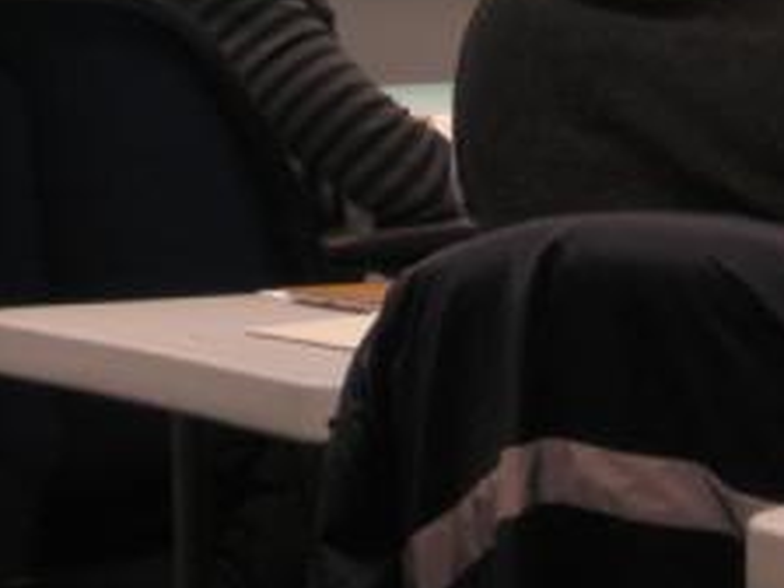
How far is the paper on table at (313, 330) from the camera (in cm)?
223.0
